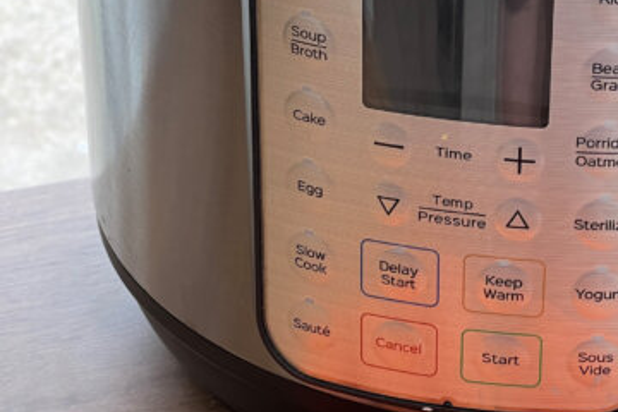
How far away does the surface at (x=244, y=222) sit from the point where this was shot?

about 73.8 centimeters

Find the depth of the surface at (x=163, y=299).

about 79.2 centimeters

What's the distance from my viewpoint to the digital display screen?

about 67.5 centimeters

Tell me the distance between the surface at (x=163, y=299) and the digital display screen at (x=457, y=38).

about 16.5 centimeters

